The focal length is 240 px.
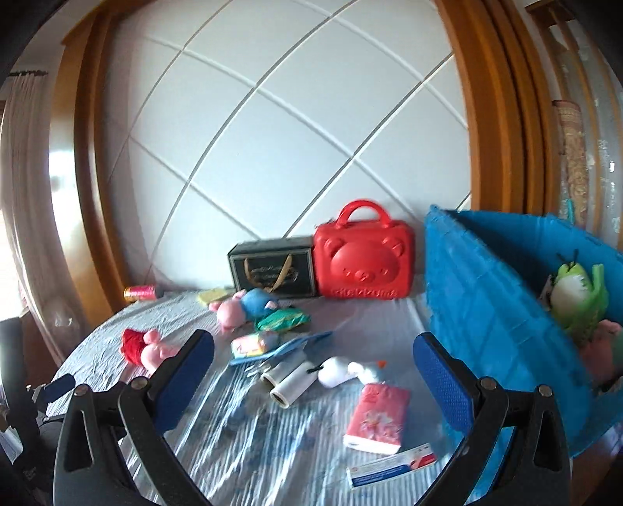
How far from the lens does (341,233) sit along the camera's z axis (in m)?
0.660

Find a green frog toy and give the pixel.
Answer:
[580, 295]

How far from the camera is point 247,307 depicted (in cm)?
63.6

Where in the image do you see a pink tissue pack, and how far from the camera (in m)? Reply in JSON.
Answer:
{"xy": [378, 418], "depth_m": 0.298}

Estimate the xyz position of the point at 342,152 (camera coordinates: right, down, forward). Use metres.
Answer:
(0.104, -0.366, 0.730)

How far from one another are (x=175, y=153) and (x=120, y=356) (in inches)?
29.00

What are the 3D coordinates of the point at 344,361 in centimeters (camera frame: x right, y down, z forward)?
(6.4, 18.7, 42.9)

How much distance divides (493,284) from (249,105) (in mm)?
841

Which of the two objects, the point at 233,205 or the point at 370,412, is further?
the point at 233,205

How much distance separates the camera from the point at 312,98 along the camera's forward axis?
2.172 feet

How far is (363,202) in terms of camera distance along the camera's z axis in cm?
66.8

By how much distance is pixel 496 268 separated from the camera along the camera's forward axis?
19.3 cm

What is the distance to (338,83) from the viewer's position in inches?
25.04

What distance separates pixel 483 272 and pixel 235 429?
18.19 inches

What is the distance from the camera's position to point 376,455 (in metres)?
0.280

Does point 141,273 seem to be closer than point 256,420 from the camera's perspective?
No

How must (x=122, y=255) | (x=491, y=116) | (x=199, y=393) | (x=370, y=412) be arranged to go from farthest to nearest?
(x=122, y=255)
(x=491, y=116)
(x=199, y=393)
(x=370, y=412)

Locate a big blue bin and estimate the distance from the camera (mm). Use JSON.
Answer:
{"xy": [502, 322], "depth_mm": 148}

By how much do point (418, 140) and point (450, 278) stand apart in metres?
0.606

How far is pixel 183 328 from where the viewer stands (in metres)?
0.671
